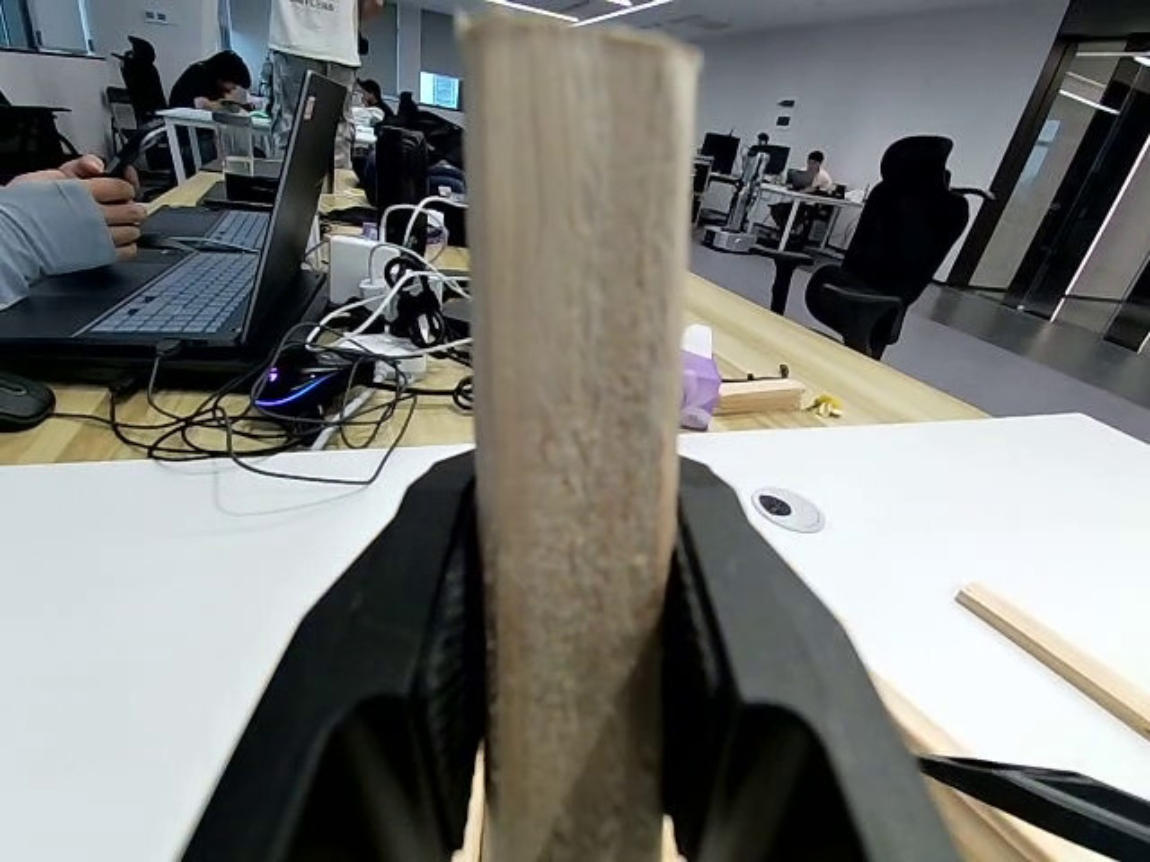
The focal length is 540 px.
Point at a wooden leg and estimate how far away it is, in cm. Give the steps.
Position in the image: (575, 272)
Edges: (475, 436), (676, 436)
Size in the image = 676 - 475 = 201 px
True size ≈ 2.3 cm
Depth = focal length × true size / size in the image = 540 × 2.3 / 201 = 6.2 cm
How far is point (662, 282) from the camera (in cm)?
6.0
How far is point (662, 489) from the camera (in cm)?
6.3
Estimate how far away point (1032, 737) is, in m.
0.29
